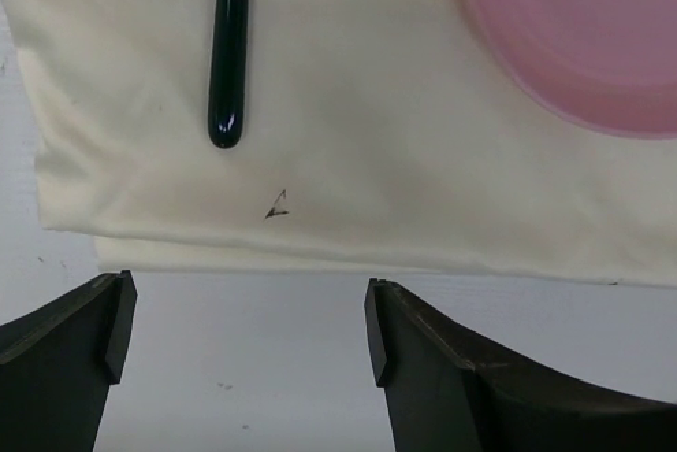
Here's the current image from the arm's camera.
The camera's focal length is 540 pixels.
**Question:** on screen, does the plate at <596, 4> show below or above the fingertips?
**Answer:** above

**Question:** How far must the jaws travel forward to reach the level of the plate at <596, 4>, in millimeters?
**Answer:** 124

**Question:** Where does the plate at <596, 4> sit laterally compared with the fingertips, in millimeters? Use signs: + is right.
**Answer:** +137

